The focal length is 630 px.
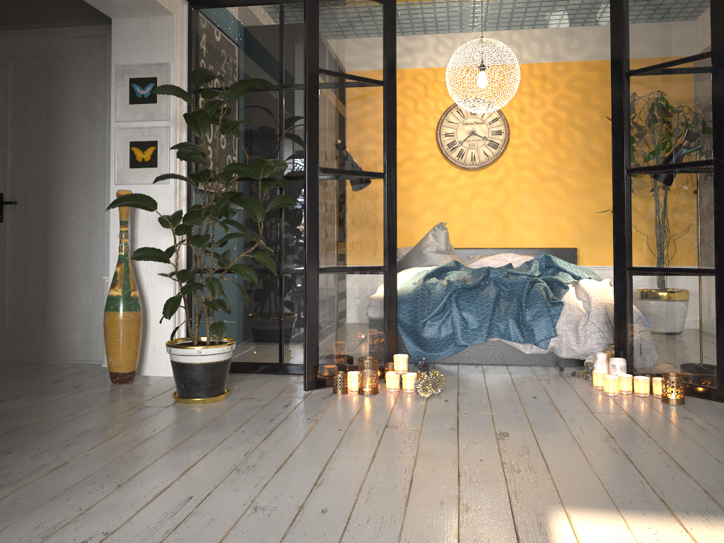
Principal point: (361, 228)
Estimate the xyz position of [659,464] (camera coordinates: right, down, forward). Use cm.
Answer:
(108, 85, 227)

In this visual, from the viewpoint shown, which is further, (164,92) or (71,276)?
(71,276)

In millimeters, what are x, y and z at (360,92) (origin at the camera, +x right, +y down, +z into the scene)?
(-10, -791, 3645)

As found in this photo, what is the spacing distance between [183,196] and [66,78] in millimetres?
1347

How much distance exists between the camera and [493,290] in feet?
13.9

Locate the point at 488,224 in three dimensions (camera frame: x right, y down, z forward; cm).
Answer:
(127, -4, 631)

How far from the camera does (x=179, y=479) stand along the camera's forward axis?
2.14 metres

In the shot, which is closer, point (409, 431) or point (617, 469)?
point (617, 469)

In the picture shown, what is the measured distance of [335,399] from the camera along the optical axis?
3227 mm

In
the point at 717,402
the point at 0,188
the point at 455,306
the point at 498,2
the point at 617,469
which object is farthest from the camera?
the point at 498,2

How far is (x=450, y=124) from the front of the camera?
6.35 m

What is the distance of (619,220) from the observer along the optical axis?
3.57 meters

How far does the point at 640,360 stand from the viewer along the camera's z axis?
347 centimetres

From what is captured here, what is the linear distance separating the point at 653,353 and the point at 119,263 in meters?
3.04

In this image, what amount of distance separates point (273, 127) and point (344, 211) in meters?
0.79

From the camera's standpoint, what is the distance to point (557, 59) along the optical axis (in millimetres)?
6253

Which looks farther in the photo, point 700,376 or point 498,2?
point 498,2

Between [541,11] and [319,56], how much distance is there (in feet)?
10.5

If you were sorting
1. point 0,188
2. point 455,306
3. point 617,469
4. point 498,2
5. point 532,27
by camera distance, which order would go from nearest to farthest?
point 617,469 → point 455,306 → point 0,188 → point 498,2 → point 532,27

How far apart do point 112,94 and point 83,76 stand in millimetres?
620

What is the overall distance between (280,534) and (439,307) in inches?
98.3

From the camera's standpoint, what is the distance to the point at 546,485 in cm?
207

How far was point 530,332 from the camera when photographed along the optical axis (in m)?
4.00
